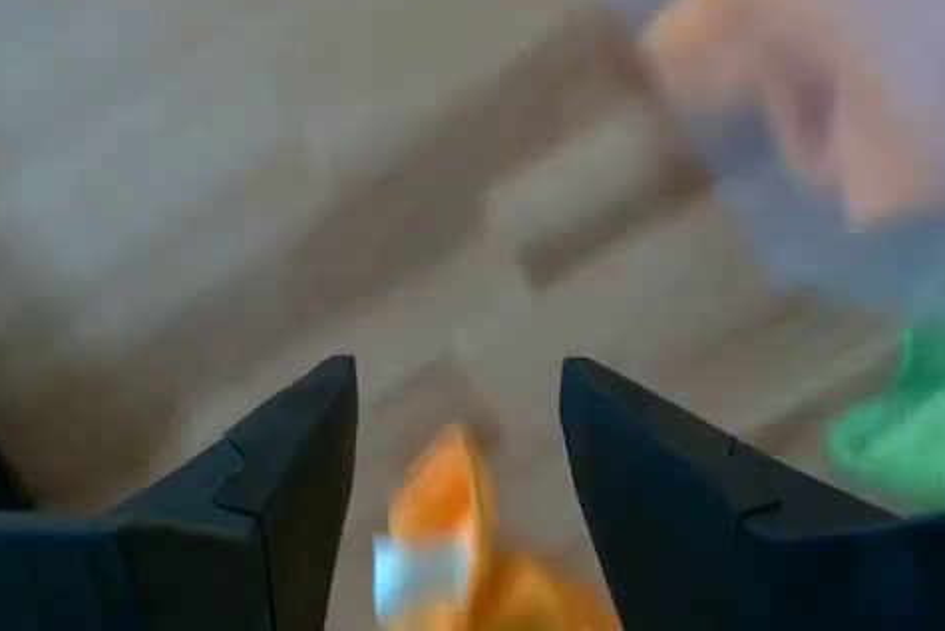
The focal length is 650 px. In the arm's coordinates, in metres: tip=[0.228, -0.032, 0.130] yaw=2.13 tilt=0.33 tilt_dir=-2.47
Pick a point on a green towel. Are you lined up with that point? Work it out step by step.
Green towel: pixel (936, 442)
Spot straight below the gripper: (450, 320)
Error right in the image ≈ 0.166 m
Error up in the image ≈ -0.040 m
Image right, in the arm's axes = (cos(yaw), sin(yaw)) = (cos(2.13), sin(2.13)) = (-0.531, 0.848)
Image up, in the arm's axes = (-sin(yaw), cos(yaw)) = (-0.848, -0.531)
Move = error right × image right + error up × image up = 0.166 × (-0.531, 0.848) + (-0.040) × (-0.848, -0.531) = (-0.054, 0.162) m
Target = tip + move = (0.228, -0.032) + (-0.054, 0.162) = (0.174, 0.130) m
Length of the move = √((-0.054)² + 0.162²) = 0.171 m
Lined up (within 0.02 m)? 0.171 ≥ 0.02, so no
